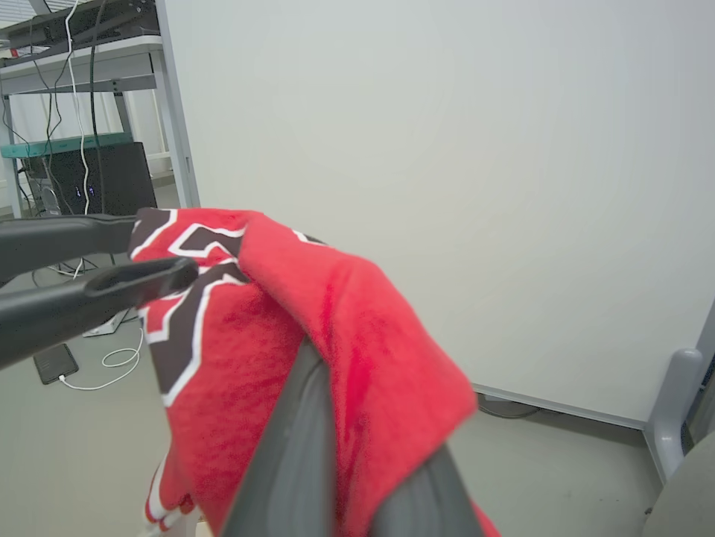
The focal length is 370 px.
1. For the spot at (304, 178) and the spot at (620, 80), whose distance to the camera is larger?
the spot at (304, 178)
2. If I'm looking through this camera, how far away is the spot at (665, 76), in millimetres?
441 millimeters
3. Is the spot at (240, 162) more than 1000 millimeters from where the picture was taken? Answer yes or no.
no
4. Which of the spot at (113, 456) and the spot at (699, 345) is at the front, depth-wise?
the spot at (699, 345)
